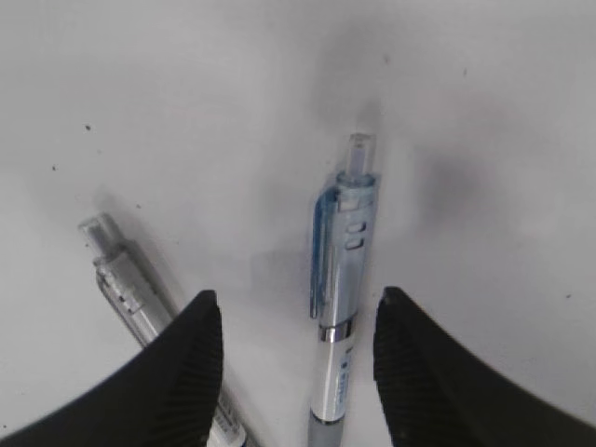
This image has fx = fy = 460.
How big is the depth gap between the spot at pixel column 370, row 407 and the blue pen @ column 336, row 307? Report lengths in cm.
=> 2.5 centimeters.
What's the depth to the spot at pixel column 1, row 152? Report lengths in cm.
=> 13.5 centimeters.
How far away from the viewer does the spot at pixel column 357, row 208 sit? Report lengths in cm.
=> 12.3 centimeters.
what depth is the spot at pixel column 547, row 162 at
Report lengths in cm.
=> 12.2 centimeters.
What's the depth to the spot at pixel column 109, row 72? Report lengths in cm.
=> 12.3 centimeters.
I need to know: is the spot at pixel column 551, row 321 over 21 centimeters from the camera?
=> No.
